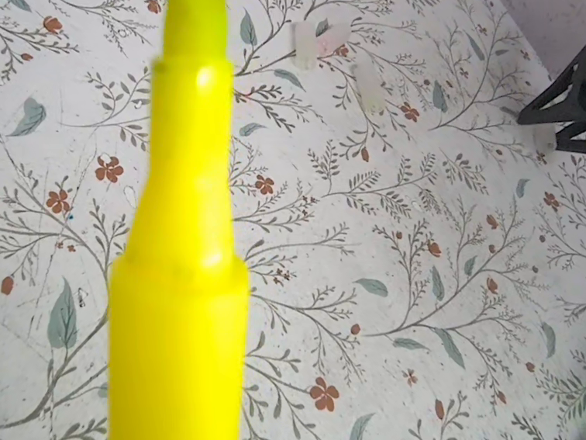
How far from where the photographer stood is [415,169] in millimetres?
440

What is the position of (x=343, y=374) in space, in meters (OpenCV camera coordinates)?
(0.025, 0.084, 0.318)

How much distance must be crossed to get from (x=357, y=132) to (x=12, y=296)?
0.279 m

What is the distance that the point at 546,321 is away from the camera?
455mm

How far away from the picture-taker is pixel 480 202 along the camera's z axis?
472 mm

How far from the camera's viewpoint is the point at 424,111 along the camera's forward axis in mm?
480

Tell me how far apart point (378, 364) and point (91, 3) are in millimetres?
277

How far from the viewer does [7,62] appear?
0.262m

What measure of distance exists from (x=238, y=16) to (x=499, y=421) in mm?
316

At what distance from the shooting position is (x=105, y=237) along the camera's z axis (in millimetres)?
259

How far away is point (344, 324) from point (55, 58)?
8.98 inches

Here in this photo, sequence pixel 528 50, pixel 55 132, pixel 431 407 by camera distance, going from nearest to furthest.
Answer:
pixel 55 132 → pixel 431 407 → pixel 528 50

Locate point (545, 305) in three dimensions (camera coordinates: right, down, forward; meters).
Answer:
(0.187, 0.063, 0.464)

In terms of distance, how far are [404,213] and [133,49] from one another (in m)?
0.223

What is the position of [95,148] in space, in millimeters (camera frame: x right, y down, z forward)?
(-111, -37, 275)

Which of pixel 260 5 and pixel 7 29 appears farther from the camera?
pixel 260 5

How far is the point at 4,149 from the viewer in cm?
24.2

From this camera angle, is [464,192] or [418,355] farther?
[464,192]

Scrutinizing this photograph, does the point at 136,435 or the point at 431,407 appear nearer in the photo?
the point at 136,435

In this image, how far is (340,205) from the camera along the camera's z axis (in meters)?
0.374

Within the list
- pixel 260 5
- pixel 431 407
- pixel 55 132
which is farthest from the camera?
pixel 260 5

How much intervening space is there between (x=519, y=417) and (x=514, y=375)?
0.026 meters

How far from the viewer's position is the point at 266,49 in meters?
0.393
